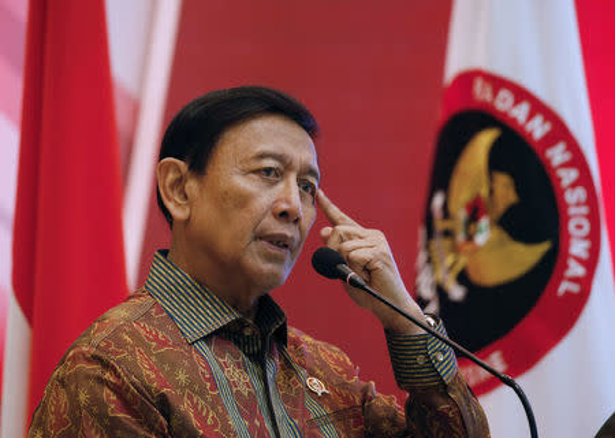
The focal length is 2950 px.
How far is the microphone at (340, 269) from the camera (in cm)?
318.3
